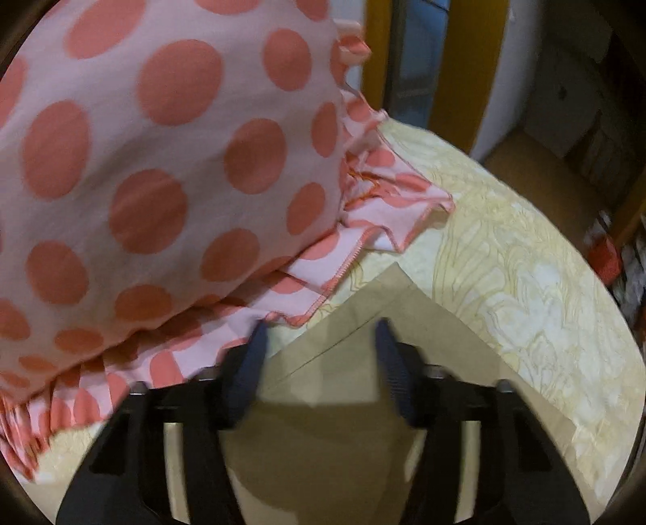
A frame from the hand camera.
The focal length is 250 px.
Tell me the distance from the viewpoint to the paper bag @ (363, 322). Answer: about 12.5 centimeters
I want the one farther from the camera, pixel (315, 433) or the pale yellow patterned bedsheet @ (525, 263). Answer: the pale yellow patterned bedsheet @ (525, 263)
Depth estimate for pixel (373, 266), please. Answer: about 14.3 centimeters
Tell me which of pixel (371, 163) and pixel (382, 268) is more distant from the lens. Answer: pixel (371, 163)
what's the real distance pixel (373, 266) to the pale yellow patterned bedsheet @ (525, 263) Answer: about 12.0 centimeters
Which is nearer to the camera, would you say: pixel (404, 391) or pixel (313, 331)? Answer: pixel (404, 391)
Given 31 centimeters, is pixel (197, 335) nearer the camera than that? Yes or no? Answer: yes
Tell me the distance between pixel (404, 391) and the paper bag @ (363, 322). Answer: about 5.3 centimeters
